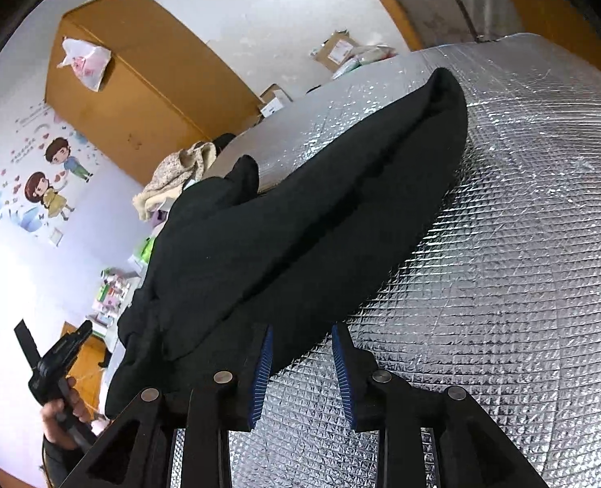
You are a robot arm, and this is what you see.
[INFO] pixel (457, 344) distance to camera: 9.4 centimetres.
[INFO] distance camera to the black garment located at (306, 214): 16.8 centimetres.
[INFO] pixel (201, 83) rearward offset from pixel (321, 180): 87.5 centimetres.
